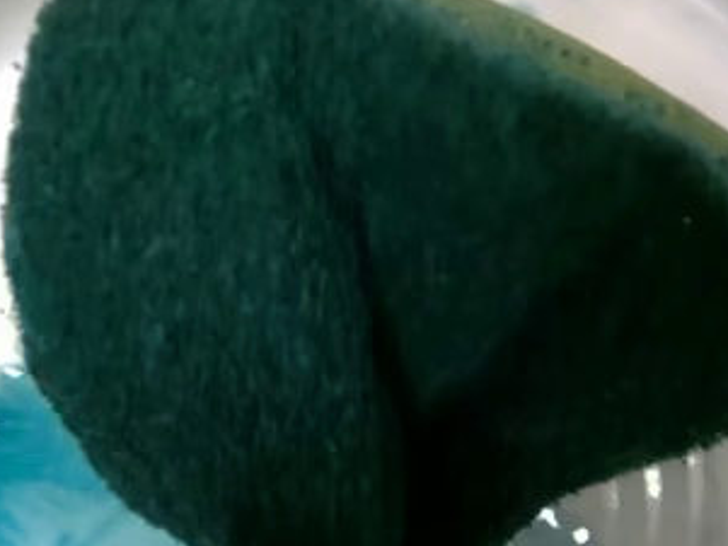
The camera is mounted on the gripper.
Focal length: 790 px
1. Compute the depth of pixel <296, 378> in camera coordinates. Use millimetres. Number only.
76
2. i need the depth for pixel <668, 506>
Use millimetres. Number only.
122
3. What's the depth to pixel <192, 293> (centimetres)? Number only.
7.8
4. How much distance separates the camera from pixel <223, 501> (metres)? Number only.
0.079
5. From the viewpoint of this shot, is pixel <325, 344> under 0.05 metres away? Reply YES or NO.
NO.
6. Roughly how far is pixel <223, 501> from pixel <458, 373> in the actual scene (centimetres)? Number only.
2.7
